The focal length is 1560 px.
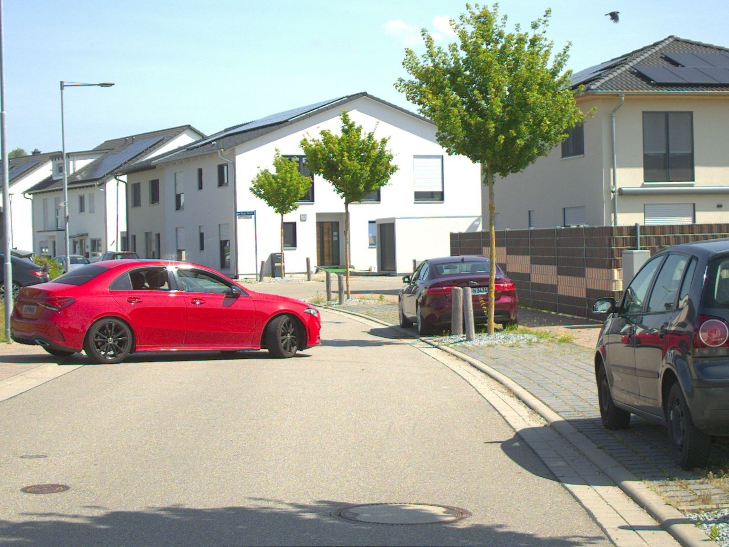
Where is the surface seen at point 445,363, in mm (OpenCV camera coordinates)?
(1124, 1231, 21653)

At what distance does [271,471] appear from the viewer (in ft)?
34.5

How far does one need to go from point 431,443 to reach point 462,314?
52.2 ft

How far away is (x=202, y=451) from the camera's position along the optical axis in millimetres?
11638

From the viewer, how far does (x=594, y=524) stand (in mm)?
8531

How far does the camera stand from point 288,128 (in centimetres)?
7194

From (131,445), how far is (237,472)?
1.76m

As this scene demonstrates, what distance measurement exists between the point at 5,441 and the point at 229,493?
329 centimetres

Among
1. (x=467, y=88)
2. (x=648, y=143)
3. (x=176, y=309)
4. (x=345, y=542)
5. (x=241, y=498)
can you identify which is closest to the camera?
(x=345, y=542)

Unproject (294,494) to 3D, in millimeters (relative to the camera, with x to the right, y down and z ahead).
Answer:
(-432, 1361, 9669)

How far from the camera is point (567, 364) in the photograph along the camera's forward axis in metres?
20.2

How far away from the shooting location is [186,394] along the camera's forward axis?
16327 mm

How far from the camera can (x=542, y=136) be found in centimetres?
2563

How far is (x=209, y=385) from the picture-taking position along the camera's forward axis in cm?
1758

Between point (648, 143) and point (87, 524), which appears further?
point (648, 143)

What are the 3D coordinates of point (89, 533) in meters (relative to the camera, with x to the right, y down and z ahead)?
(-1.44, 1.35, 8.15)

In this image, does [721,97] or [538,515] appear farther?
[721,97]

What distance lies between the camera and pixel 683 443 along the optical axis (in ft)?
33.2

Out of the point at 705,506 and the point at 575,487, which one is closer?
the point at 705,506

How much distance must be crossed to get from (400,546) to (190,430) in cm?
542

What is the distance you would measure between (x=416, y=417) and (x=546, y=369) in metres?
5.56

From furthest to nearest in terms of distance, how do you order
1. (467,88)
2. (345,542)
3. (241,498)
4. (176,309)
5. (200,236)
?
(200,236) > (467,88) > (176,309) > (241,498) > (345,542)

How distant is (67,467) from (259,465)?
4.38 feet
